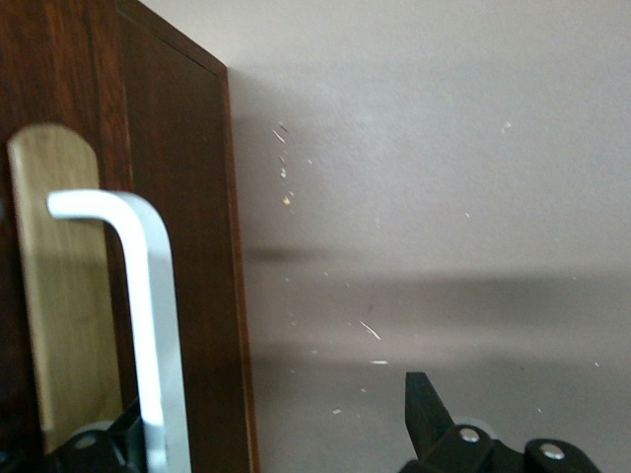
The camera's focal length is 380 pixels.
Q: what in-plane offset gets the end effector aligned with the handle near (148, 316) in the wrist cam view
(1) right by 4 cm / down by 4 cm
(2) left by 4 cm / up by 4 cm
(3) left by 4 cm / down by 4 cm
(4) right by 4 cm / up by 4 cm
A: 2
